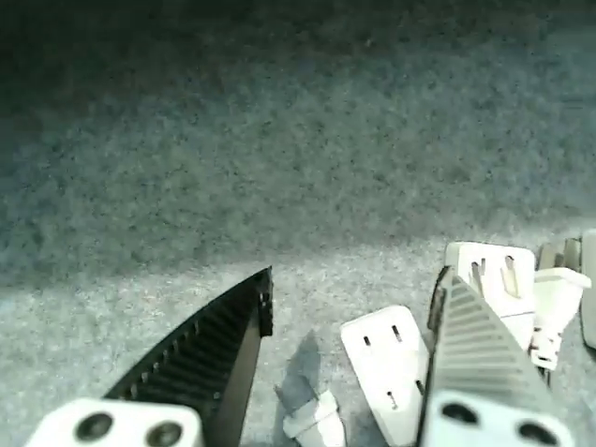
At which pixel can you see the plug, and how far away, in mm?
(313,414), 174 mm

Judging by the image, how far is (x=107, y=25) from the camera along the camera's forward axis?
0.185 meters

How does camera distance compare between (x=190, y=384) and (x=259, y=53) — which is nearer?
(x=190, y=384)

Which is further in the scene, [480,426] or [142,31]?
[142,31]

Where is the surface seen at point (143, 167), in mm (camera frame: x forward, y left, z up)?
(182, 66, 24)

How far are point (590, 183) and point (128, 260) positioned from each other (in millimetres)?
195

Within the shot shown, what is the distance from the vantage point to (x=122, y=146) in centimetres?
18.2

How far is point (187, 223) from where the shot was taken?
0.180m

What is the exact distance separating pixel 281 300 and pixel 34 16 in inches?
6.52

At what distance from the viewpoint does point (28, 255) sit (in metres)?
0.182

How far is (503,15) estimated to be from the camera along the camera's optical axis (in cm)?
17.9

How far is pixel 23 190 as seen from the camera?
0.600ft

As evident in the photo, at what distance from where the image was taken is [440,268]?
17.5cm

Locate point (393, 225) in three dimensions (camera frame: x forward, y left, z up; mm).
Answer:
(177, -40, -1)

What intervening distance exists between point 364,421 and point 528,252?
9.4 centimetres

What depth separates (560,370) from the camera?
17.0cm
